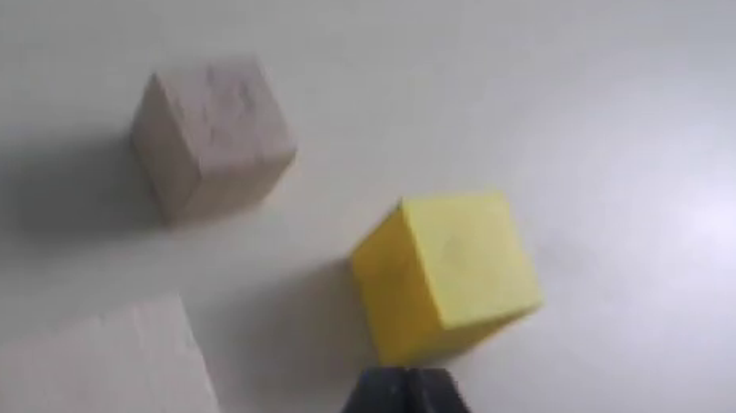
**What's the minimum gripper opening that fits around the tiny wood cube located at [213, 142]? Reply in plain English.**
It measures about 2.7in.

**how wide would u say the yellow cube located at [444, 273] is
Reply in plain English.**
I'd say 3.2in.

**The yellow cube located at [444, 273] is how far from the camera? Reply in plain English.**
About 13.8in from the camera.

